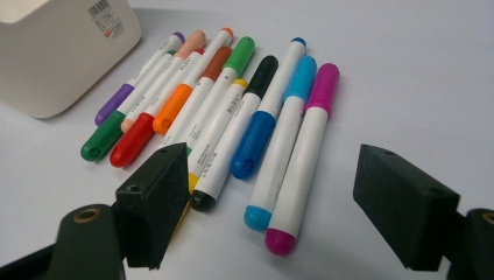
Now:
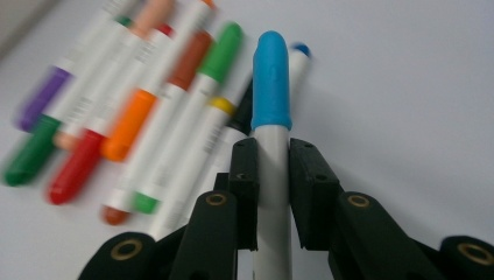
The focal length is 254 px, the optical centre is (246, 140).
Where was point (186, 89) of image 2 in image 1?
[215, 79]
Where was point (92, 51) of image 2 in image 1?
[149, 72]
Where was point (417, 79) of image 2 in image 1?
[398, 42]
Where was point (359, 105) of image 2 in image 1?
[351, 67]
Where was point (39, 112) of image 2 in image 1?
[111, 111]
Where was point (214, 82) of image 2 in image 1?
[234, 70]
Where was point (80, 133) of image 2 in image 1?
[138, 117]
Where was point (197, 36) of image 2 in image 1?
[221, 48]
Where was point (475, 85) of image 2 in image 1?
[450, 35]
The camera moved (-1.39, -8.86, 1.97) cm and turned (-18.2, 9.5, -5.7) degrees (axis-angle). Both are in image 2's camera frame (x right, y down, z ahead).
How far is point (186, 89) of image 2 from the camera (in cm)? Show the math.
In image 1: (215, 79)
Lens distortion: small
With the camera's turn undone = (215, 79) rotated by (18.2, -9.5, 5.7) degrees = (175, -27)
Shift in y = -27 - 89 = -116 px
Pixels from centre = -27 - 140 = -167 px
Depth = (focal length * move down - pixels from centre * move ahead) / shift = (254 * (-8.86) - (-167) * 1.97) / (-116) = (-2250.44 - (-328.99)) / (-116) = -1921.45 / (-116) = 16.6 cm
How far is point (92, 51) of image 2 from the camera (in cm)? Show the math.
In image 1: (149, 72)
Lens distortion: small
With the camera's turn undone = (149, 72) rotated by (18.2, -9.5, 5.7) degrees = (89, -53)
Shift in y = -53 - 51 = -104 px
Pixels from centre = -53 - 140 = -193 px
Depth = (focal length * move down - pixels from centre * move ahead) / shift = (254 * (-8.86) - (-193) * 1.97) / (-104) = (-2250.44 - (-380.21)) / (-104) = -1870.23 / (-104) = 18.0 cm
